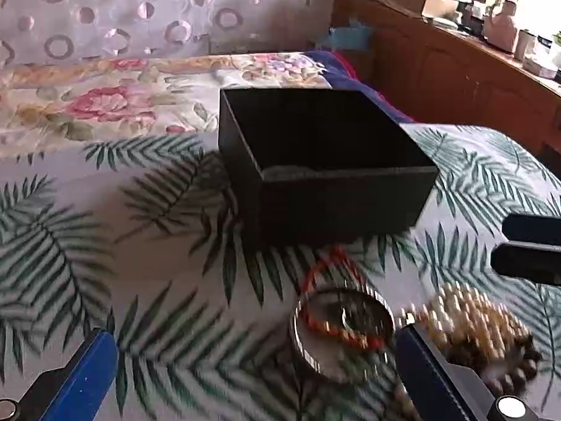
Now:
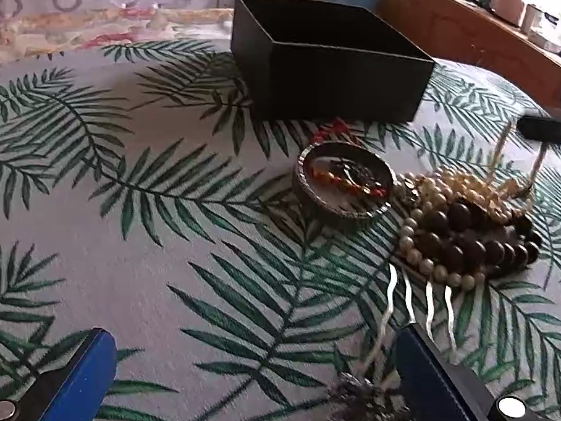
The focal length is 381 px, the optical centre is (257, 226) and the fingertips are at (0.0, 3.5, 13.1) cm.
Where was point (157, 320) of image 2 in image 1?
out of view
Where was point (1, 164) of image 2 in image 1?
out of view
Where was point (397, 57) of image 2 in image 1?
[396, 172]
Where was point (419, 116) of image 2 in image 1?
[421, 219]
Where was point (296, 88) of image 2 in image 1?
[289, 220]
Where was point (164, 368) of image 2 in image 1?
out of view
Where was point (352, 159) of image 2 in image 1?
[350, 297]
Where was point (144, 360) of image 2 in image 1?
out of view
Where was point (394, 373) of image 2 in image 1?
out of view
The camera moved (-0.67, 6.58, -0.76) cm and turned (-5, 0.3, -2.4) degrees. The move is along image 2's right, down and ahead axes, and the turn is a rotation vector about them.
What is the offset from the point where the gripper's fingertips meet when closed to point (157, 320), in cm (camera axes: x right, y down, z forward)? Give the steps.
In image 1: out of view, so can't triangulate
Depth ~ 14.4 cm
Right of the camera ~ -4.0 cm
Down from the camera ~ 3.7 cm
From the fingertips = (right, down, depth) - fingertips = (-4.0, 3.7, 14.4) - (0.0, 3.5, 13.1) = (-4.0, 0.2, 1.3) cm
Between the fingers? maybe
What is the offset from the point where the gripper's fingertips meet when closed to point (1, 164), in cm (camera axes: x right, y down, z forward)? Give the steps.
In image 1: out of view, so can't triangulate
Depth ~ 19.2 cm
Right of the camera ~ -15.6 cm
Down from the camera ~ -3.8 cm
From the fingertips = (right, down, depth) - fingertips = (-15.6, -3.8, 19.2) - (0.0, 3.5, 13.1) = (-15.6, -7.3, 6.1) cm
Between the fingers? no
